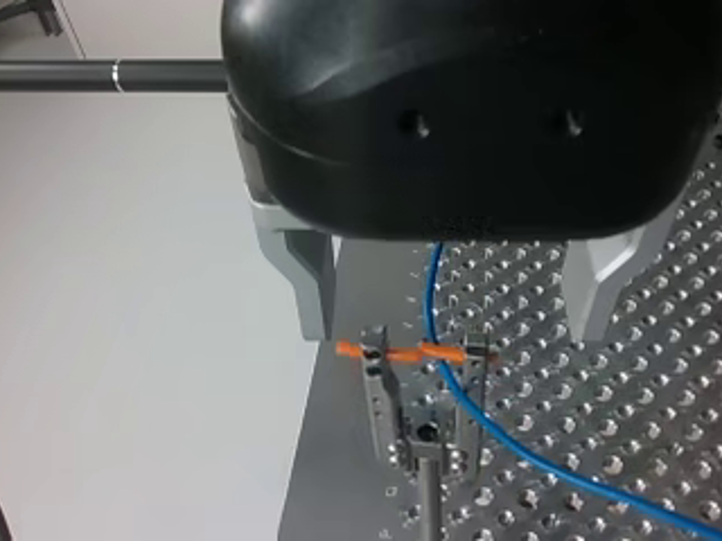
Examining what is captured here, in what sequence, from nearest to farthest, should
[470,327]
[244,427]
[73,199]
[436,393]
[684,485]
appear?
[684,485], [436,393], [470,327], [244,427], [73,199]

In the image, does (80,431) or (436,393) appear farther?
(80,431)

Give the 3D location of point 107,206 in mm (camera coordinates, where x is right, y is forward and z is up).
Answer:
(-574, 1604, 145)

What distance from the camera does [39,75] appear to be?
692mm

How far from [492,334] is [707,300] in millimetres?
123

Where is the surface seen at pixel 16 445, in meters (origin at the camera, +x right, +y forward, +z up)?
(-0.563, 1.156, -0.287)

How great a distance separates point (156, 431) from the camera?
3.733ft

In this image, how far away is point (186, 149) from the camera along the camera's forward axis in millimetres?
1717

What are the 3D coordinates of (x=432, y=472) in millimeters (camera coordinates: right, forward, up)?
(22, 211, -63)

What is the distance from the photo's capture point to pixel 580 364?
356mm

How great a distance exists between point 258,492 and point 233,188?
0.80m

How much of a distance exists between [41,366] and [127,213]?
425mm

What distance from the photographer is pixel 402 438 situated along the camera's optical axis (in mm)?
200

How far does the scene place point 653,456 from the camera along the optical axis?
0.32 m

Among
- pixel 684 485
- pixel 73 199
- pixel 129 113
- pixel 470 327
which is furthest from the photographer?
pixel 129 113

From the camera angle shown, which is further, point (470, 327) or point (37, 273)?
point (37, 273)

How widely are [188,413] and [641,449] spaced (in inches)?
37.43

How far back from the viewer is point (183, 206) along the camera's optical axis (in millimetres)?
1572

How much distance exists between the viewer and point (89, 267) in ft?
4.83

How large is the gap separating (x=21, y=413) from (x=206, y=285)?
39.2cm

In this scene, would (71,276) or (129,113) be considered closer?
(71,276)

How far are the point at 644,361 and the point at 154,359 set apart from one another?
41.42 inches

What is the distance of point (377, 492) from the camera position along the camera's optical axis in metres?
0.32
